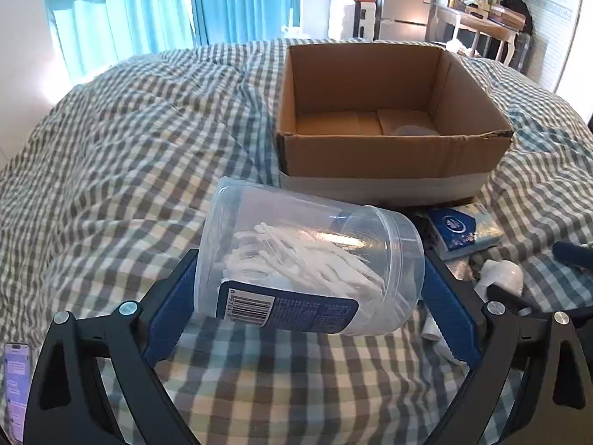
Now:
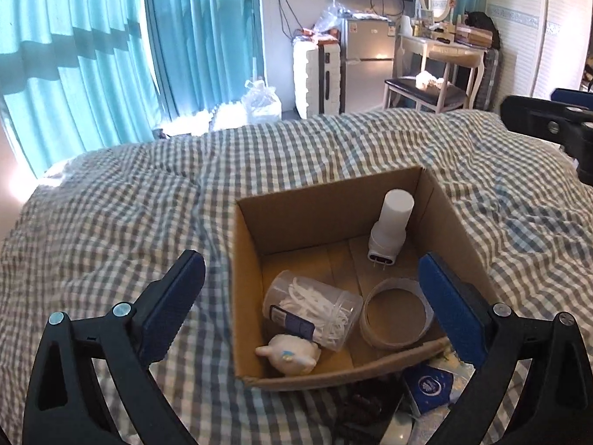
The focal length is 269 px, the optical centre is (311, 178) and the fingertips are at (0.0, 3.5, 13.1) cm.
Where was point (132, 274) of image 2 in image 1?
[176, 112]
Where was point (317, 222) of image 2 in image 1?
[353, 83]
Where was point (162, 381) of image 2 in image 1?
[187, 179]
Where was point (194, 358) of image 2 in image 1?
[223, 174]
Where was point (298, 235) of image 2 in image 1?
[334, 94]
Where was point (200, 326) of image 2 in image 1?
[234, 151]
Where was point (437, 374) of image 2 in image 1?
[459, 216]
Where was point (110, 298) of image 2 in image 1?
[149, 126]
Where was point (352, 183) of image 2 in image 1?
[385, 50]
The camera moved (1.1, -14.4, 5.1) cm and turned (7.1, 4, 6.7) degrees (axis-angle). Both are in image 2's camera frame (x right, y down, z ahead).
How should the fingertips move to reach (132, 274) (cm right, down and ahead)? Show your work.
In image 1: (176, 112)
Lens distortion: too large to triangulate
Estimated depth ≈ 26.2 cm
Right of the camera ≈ -22.0 cm
Down from the camera ≈ 11.8 cm
From the fingertips = (right, down, depth) - fingertips = (-22.0, 11.8, 26.2) - (0.0, 3.5, 13.1) = (-22.0, 8.3, 13.1) cm
Between the fingers? no
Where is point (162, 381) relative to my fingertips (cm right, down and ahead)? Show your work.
In image 1: (187, 179)
Lens distortion: too large to triangulate
Estimated depth ≈ 16.5 cm
Right of the camera ≈ -13.7 cm
Down from the camera ≈ 18.7 cm
From the fingertips = (right, down, depth) - fingertips = (-13.7, 18.7, 16.5) - (0.0, 3.5, 13.1) = (-13.7, 15.2, 3.4) cm
Between the fingers? no
